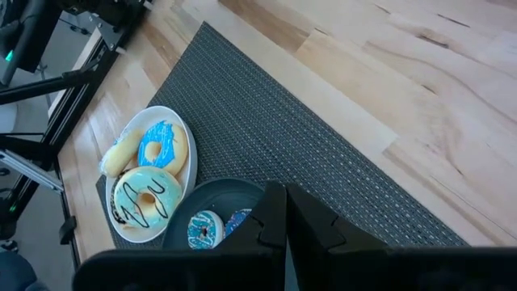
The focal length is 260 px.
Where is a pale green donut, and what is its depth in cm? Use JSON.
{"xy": [148, 197], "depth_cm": 33.1}
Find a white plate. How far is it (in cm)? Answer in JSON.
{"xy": [151, 115], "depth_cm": 38.9}
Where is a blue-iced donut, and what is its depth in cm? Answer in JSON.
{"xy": [205, 230], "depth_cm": 29.9}
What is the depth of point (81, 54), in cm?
65.0
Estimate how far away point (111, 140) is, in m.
0.491
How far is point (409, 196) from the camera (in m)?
0.212
